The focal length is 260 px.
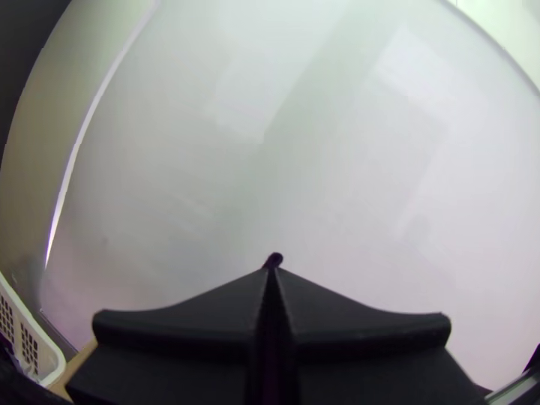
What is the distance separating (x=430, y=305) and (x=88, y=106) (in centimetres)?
104.6

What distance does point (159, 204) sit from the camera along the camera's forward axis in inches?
21.79

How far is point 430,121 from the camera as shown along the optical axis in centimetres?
47.0

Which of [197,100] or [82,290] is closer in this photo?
[197,100]

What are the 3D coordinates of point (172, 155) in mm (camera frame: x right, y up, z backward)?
(-218, 105, -542)

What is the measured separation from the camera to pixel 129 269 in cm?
57.9

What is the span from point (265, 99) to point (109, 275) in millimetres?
601

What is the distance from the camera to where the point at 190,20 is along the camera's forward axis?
20.23 inches

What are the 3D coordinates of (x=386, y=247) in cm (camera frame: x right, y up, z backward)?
(24.7, -9.5, -50.3)

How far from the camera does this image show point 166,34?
20.61 inches

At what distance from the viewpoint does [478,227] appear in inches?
18.53

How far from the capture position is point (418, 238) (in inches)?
19.40

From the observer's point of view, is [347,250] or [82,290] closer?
[347,250]

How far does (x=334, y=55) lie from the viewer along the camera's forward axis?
19.07 inches

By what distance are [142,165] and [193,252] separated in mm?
238

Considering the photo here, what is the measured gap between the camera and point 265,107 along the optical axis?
51.0 centimetres

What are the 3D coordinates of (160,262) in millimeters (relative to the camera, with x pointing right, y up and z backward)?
(-261, -143, -565)

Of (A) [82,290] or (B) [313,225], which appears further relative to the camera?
(A) [82,290]

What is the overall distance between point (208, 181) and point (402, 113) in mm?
441

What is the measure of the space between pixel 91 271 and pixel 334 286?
660 mm

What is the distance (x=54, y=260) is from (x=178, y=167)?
59.2 centimetres
